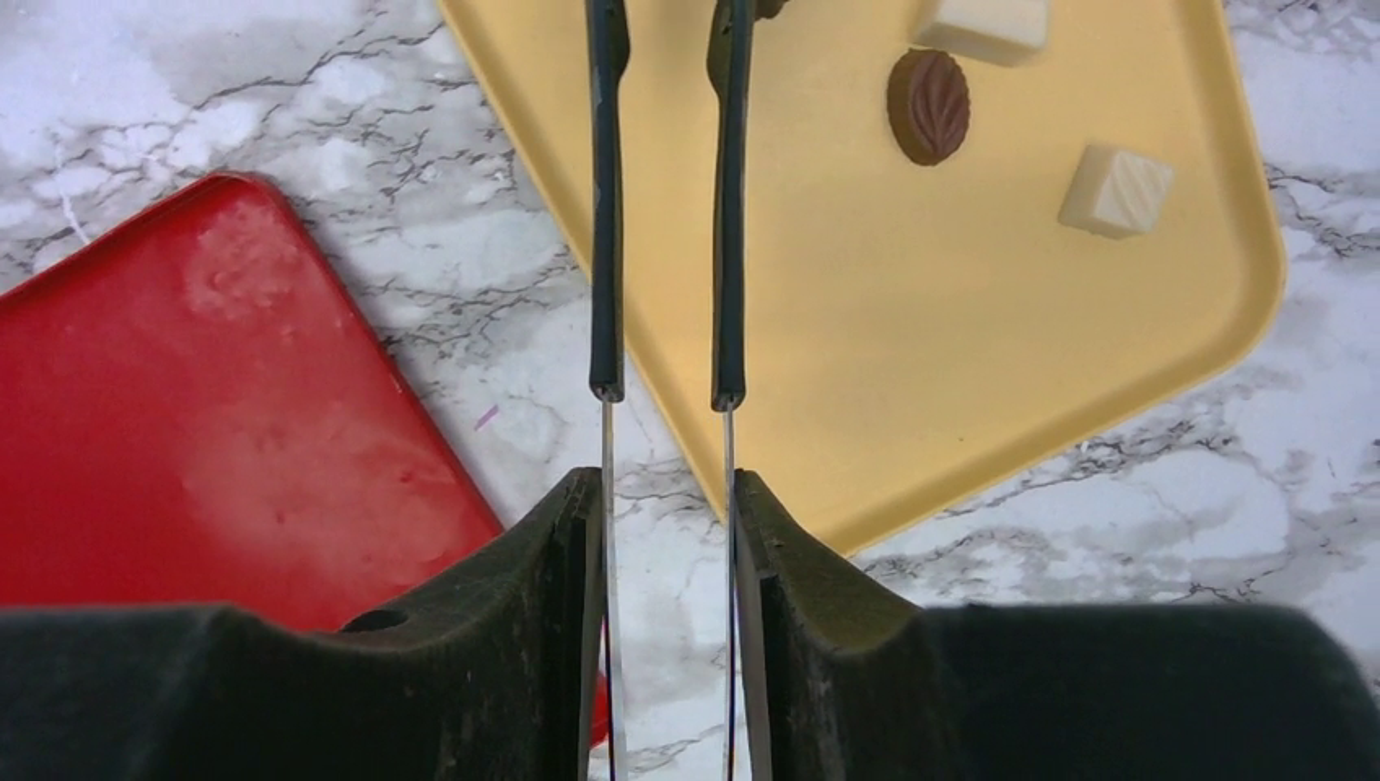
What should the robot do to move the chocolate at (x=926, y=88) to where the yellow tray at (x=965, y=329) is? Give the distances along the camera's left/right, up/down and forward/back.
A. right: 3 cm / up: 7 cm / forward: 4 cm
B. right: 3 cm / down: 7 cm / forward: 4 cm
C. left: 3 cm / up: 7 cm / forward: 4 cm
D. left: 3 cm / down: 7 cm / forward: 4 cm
B. right: 3 cm / down: 7 cm / forward: 4 cm
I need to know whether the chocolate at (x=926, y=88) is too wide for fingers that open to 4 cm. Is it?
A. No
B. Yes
A. No
